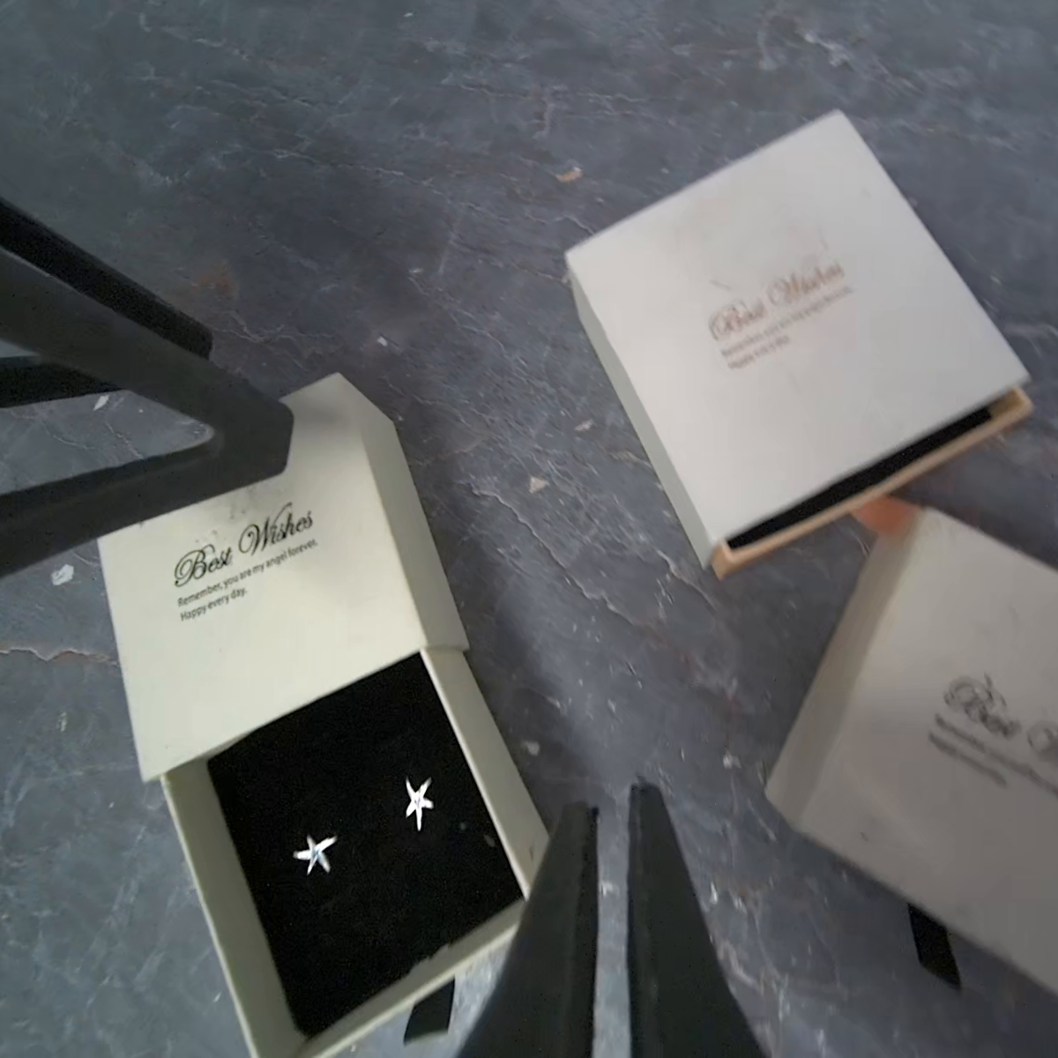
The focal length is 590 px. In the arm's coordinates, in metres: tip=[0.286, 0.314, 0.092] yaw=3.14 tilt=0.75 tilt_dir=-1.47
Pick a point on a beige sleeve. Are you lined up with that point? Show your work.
Beige sleeve: pixel (275, 588)
Going straight down, the gripper lands at: (631, 783)
Offset right in the image ≈ -0.094 m
Offset up in the image ≈ 0.048 m
Image right, in the arm's axes = (cos(yaw), sin(yaw)) = (cos(3.14), sin(3.14)) = (-1.000, 0.002)
Image up, in the arm's axes = (-sin(yaw), cos(yaw)) = (-0.002, -1.000)
Move = offset right × image right + offset up × image up = -0.094 × (-1.000, 0.002) + 0.048 × (-0.002, -1.000) = (0.094, -0.048) m
Goal = tip + move = (0.286, 0.314) + (0.094, -0.048) = (0.380, 0.266) m
Length of the move = √(0.094² + (-0.048)²) = 0.106 m
Lined up (within 0.02 m)? 0.106 ≥ 0.02, so no
